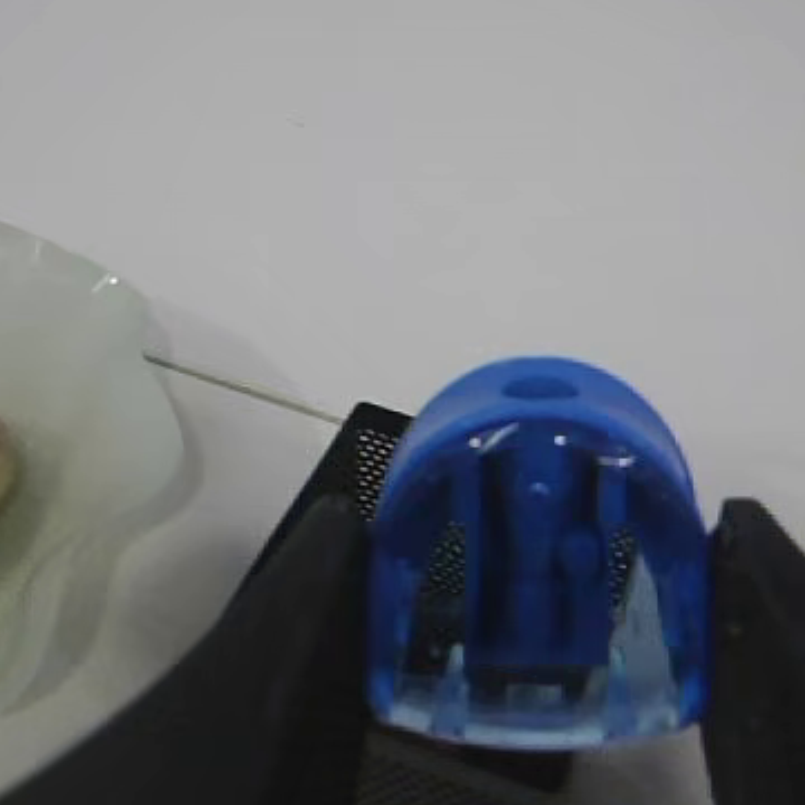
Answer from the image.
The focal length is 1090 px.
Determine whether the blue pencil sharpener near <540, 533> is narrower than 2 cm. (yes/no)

No

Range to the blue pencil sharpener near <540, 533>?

I'd estimate 4.4 in.

